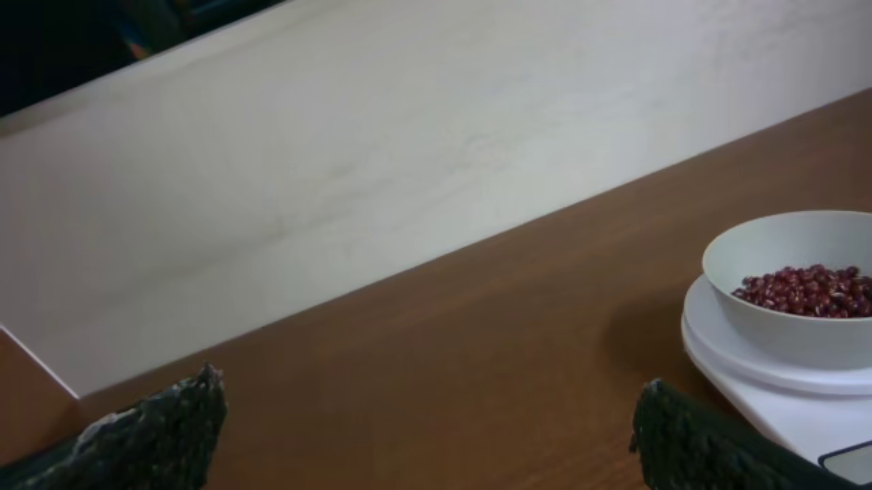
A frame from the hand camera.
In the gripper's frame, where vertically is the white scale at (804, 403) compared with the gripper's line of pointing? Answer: 12.6 cm down
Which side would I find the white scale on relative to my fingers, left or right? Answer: Right
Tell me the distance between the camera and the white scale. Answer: 26.0 cm
